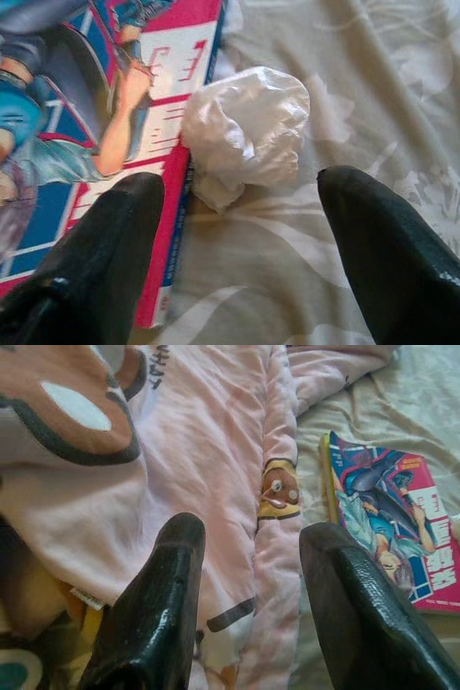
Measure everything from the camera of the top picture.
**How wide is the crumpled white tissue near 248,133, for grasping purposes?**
5.8 cm

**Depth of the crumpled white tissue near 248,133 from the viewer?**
12.5 cm

